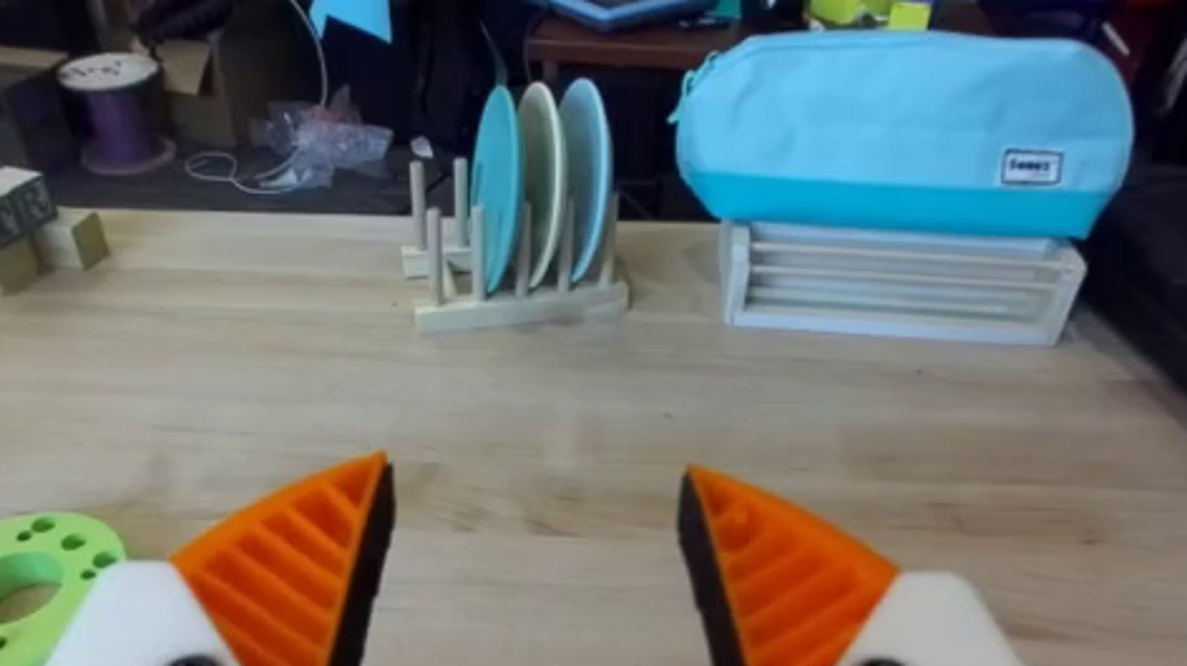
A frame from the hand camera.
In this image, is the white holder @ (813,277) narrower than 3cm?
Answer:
No
